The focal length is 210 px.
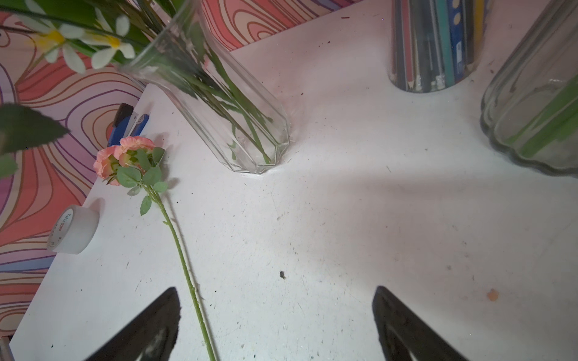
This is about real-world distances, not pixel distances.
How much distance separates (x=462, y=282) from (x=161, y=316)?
0.664 ft

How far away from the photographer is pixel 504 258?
16.0 centimetres

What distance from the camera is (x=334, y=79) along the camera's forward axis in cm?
30.4

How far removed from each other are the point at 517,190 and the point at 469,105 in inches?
3.37

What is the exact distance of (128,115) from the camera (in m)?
0.52

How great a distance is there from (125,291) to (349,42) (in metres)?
0.52

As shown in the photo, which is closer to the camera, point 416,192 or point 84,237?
point 416,192

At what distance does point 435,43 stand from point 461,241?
6.40 inches

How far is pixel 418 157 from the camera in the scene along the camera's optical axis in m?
0.21

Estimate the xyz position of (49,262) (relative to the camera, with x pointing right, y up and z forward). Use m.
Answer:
(-0.631, -0.201, 0.500)

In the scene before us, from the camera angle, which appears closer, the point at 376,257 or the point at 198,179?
the point at 376,257

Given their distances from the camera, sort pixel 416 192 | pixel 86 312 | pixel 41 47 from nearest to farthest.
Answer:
pixel 41 47, pixel 416 192, pixel 86 312

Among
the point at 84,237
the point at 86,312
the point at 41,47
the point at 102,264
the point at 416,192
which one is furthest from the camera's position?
the point at 84,237

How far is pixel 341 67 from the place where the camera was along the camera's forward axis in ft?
1.01

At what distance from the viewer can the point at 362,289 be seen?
0.619 ft

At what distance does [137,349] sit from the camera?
65mm

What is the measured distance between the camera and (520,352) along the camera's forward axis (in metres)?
0.14

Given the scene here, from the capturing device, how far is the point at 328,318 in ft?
0.62

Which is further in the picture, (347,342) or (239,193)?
(239,193)

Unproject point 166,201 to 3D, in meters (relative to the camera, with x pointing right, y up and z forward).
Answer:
(-0.228, -0.036, 0.368)

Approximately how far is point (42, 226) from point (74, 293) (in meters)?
0.25

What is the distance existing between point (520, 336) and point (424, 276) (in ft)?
0.18

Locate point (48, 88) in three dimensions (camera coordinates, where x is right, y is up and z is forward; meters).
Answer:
(-0.625, 0.224, 0.496)
